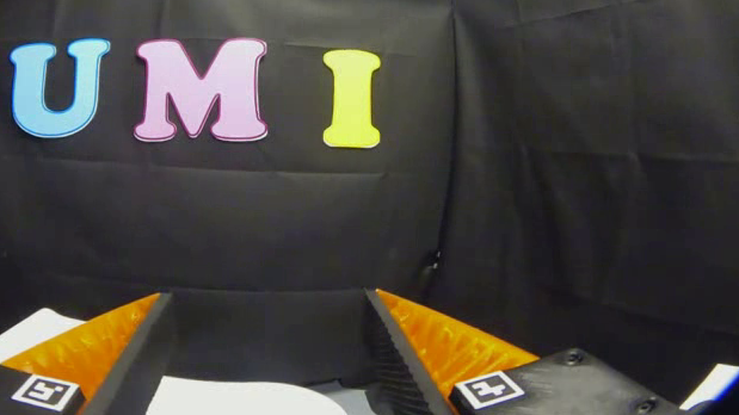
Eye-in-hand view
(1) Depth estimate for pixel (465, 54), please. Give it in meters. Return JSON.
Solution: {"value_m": 1.059}
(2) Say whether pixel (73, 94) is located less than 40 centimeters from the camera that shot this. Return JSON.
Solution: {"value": false}
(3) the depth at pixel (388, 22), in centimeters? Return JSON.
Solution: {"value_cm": 102.5}
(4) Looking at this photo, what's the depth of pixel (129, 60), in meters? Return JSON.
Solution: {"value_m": 0.834}
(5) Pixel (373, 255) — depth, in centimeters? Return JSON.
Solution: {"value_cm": 115.9}
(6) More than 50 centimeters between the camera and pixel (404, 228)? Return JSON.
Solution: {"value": true}
